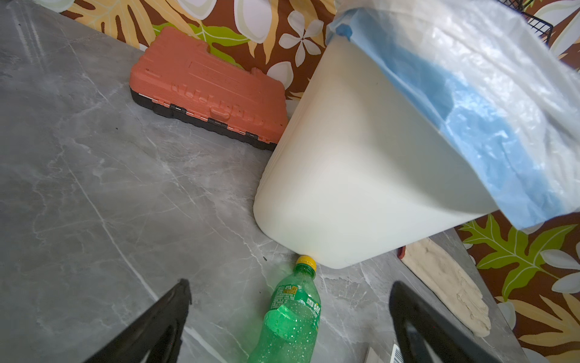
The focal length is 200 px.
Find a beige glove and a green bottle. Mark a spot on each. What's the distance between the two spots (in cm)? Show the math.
Beige glove: pixel (426, 259), depth ≈ 46.5 cm
Green bottle: pixel (288, 334), depth ≈ 20.5 cm
Gap in the image plane ≈ 31.5 cm
Depth gap = 46.5 − 20.5 = 26.0 cm
Distance = √(gap in the image plane² + depth gap²) = √(31.5² + 26.0²) = 40.8 cm
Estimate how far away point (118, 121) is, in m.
0.30
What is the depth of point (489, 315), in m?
0.50
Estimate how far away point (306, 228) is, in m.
0.26
